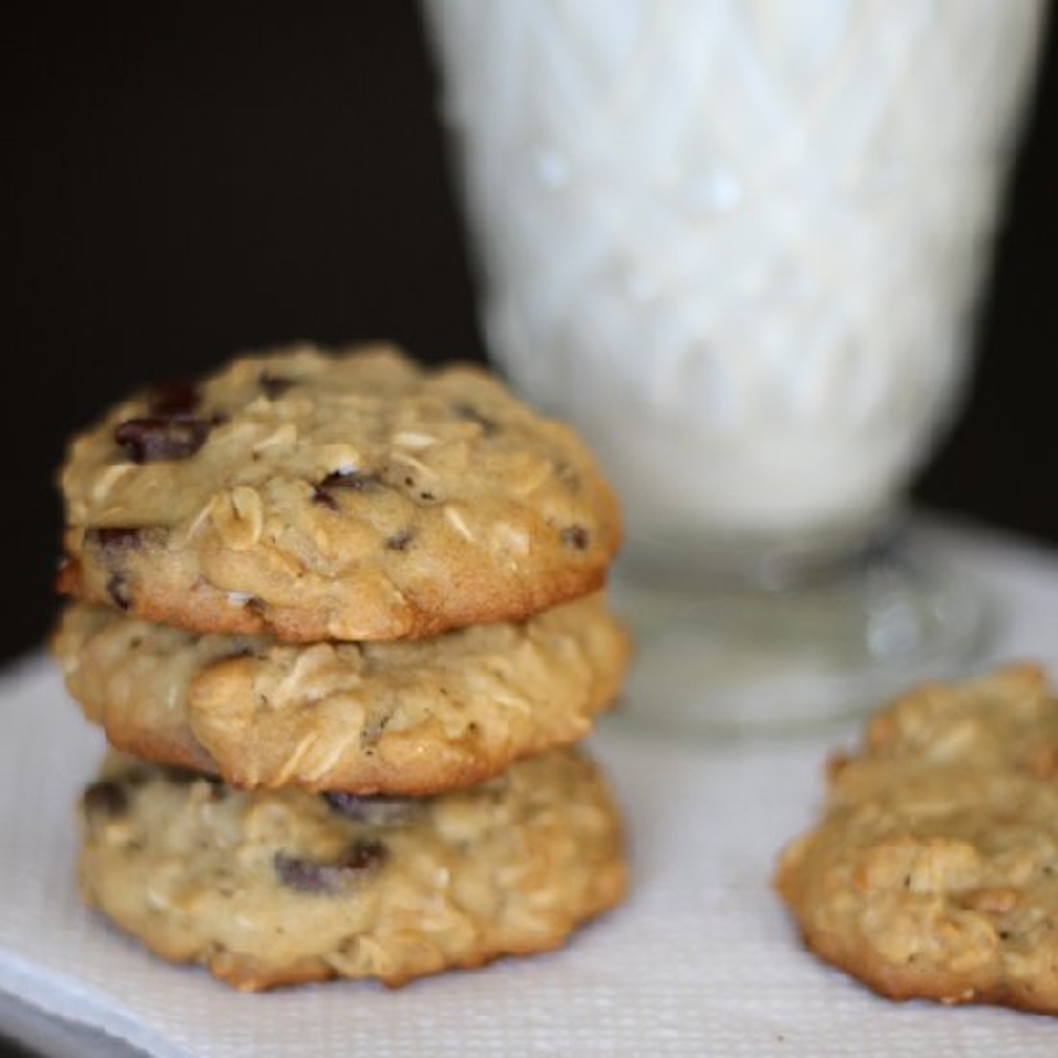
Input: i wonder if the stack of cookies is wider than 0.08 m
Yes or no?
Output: No.
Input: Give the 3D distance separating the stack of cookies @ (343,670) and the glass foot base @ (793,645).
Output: 0.122 m.
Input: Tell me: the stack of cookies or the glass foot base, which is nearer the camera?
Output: The stack of cookies.
